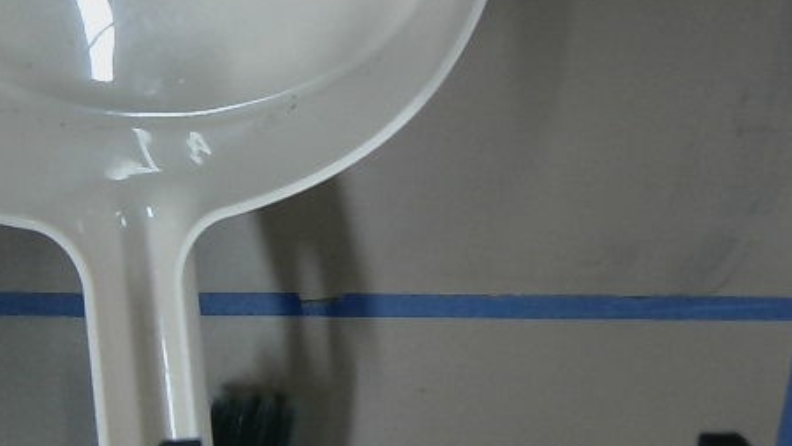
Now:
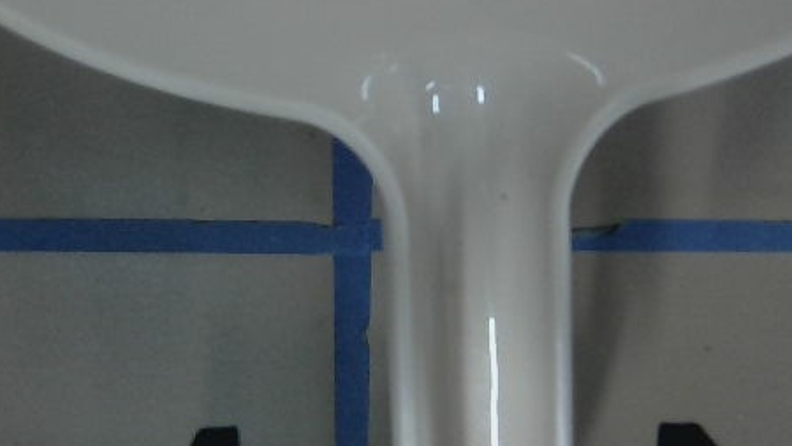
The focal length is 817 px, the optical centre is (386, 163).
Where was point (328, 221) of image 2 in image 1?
hidden
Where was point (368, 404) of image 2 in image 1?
hidden
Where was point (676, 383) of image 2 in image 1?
[403, 417]
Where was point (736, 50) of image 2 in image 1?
[272, 190]
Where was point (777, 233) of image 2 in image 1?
[452, 304]
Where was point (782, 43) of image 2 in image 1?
[294, 186]
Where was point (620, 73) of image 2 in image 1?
[218, 202]
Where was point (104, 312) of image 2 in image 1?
out of view
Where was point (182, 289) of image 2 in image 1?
[41, 342]
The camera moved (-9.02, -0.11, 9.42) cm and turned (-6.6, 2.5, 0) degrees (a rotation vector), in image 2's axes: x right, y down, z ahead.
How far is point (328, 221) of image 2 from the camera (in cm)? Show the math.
Match in image 1: hidden, so can't triangulate
Depth: about 20.7 cm
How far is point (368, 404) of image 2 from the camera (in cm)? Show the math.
Match in image 1: hidden, so can't triangulate
Depth: about 23.4 cm
